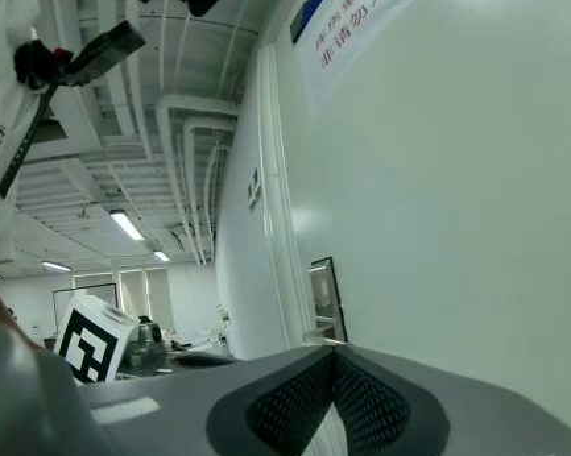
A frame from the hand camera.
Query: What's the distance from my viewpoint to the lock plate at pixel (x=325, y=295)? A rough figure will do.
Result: 12 inches
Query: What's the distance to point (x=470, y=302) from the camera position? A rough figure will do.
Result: 4 inches
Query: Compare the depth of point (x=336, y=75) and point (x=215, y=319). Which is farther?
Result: Point (x=215, y=319)
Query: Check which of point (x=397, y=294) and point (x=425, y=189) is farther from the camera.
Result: Point (x=397, y=294)
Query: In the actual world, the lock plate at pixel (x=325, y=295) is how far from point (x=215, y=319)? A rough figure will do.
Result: 176 inches
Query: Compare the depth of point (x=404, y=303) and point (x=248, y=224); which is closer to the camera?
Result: Point (x=404, y=303)
